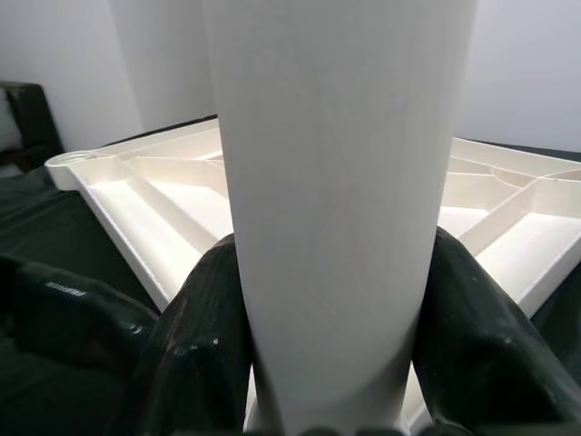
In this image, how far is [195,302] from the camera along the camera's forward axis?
0.06 metres

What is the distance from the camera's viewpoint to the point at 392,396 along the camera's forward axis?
72mm

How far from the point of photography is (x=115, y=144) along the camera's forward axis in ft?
1.51

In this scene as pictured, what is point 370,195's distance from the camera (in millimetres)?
53

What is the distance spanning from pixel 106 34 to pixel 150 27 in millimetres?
160

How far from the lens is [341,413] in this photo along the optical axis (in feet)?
0.23

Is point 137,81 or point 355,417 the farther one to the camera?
point 137,81

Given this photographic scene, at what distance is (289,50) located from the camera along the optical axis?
0.05 m

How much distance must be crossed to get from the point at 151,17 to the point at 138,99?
0.21m

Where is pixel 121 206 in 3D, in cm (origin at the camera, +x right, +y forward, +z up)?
(-16.7, 36.4, 0.7)

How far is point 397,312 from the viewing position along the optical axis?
0.202ft

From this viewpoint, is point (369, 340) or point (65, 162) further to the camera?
point (65, 162)

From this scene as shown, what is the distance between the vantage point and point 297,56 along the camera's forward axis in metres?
0.05

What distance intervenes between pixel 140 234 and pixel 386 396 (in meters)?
0.28

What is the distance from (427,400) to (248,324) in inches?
1.39

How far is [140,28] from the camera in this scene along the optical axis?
816 mm

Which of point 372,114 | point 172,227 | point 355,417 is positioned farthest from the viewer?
point 172,227

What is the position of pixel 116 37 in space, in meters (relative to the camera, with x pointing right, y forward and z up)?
(-0.411, 0.868, 0.416)

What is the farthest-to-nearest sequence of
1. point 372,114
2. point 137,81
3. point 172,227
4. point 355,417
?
point 137,81
point 172,227
point 355,417
point 372,114

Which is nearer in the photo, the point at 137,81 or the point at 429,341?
the point at 429,341

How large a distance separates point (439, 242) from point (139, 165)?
43.5 centimetres

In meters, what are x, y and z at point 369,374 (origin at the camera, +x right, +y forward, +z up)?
(0.014, 0.066, -0.029)
